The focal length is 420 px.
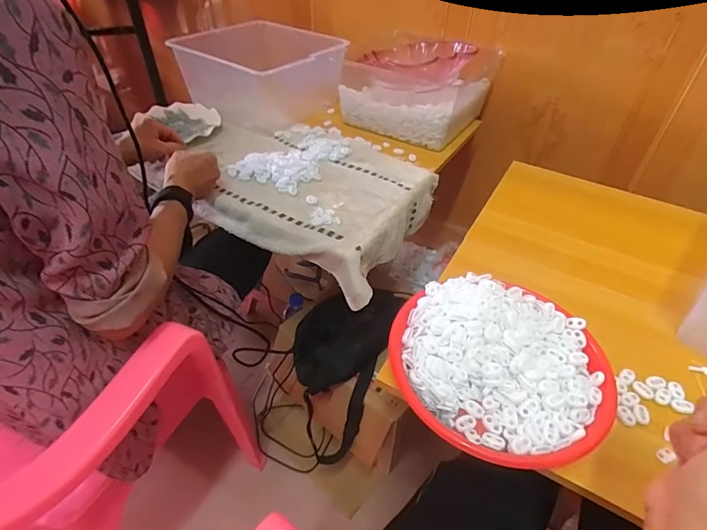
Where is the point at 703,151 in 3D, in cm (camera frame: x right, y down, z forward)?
(67.6, -21.9, 80.7)

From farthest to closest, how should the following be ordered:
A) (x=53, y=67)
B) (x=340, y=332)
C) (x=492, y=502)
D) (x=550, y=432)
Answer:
1. (x=340, y=332)
2. (x=492, y=502)
3. (x=550, y=432)
4. (x=53, y=67)

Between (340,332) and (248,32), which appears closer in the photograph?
(340,332)

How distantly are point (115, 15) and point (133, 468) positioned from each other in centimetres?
140.9

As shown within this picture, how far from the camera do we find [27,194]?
339 mm

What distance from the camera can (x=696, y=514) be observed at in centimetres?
23.8

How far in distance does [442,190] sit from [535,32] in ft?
1.502

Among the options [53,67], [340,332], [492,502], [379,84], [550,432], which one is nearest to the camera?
[53,67]

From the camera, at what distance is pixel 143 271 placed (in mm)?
450

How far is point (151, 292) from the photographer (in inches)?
18.00

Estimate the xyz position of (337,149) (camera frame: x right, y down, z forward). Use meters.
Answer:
(-0.031, -0.225, 0.809)

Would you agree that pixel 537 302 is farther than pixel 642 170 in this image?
No

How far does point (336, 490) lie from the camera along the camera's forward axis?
2.749 feet

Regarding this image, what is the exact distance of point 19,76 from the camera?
0.995 feet

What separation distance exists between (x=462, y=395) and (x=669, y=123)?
0.747 m

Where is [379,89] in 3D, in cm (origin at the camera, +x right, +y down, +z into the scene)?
(5.5, -37.6, 89.4)

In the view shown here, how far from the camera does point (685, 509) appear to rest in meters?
0.243

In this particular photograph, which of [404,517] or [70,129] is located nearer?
[70,129]

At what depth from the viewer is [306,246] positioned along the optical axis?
642mm

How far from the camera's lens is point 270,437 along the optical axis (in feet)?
2.978

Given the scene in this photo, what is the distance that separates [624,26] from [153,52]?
1.215m

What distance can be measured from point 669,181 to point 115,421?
105.2 cm

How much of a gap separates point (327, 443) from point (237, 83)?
2.491 feet
